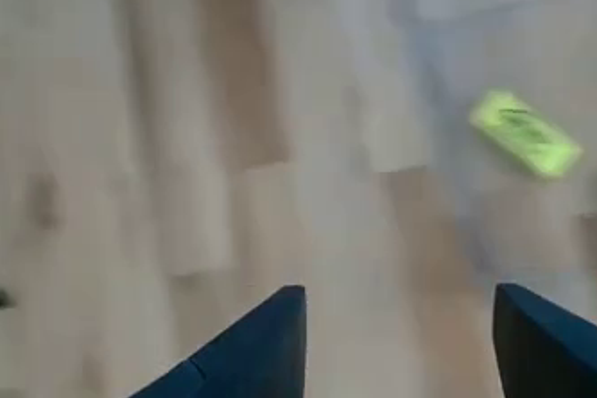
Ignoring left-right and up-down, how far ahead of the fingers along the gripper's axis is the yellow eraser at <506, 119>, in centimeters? 19.5 centimeters
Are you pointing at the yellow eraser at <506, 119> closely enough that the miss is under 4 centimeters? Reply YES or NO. NO
